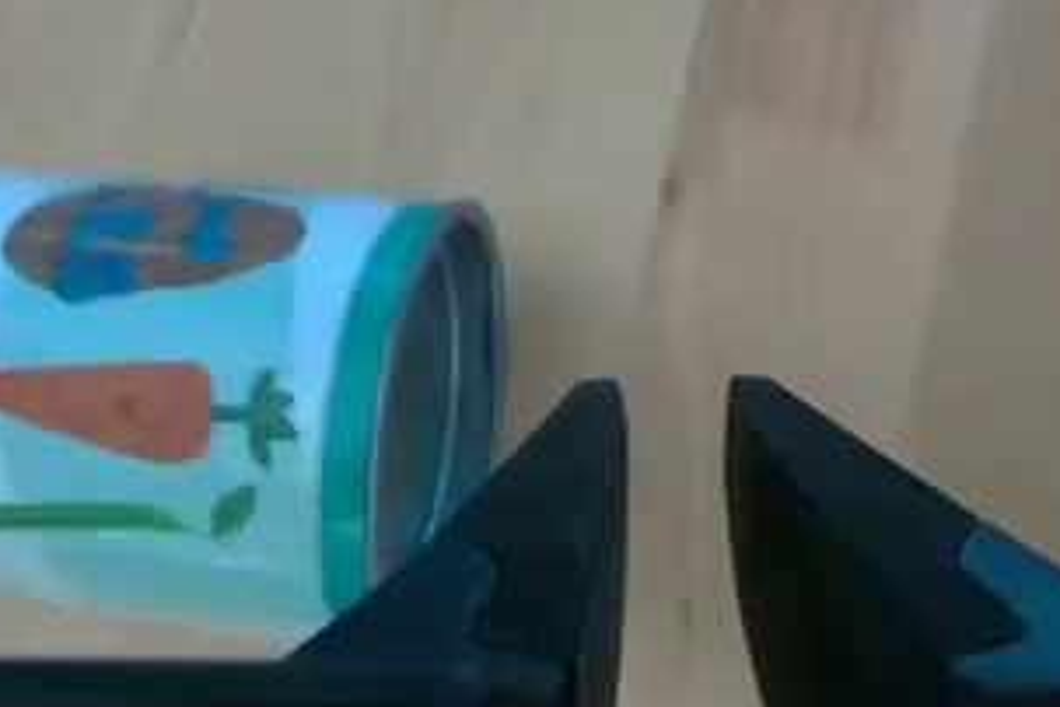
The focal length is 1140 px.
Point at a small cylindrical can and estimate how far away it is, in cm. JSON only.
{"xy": [145, 390], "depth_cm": 13.8}
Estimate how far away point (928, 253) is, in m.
0.184
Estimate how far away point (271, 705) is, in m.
0.035
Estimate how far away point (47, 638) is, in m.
0.200
